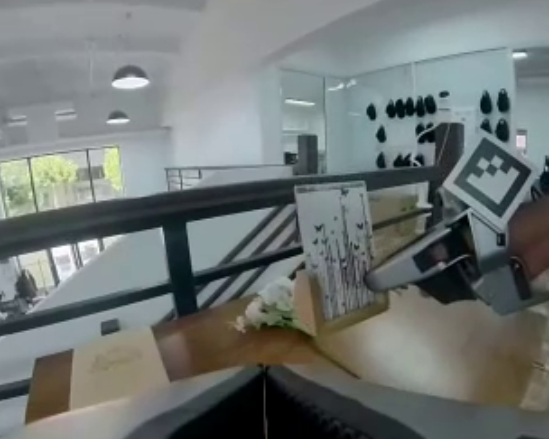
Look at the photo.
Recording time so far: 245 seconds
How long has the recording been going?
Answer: 245 seconds
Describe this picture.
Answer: A gripper with a black-and-white square marker reaches toward a card patterned with dark plant stems and butterflies, near white flowers on a wooden surface by a dark railing.
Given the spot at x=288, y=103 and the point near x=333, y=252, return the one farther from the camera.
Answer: spot at x=288, y=103
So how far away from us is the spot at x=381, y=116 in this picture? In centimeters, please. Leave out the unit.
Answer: 384
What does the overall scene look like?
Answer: This is a bright indoor space with white walls, hanging lamps and large windows with greenery outside. A wooden surface in front of a dark railing holds a patterned card, white flowers and a flat tan item. Behind the railing, many dark objects hang on a wall in the background.
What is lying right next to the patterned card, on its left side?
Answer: White flowers
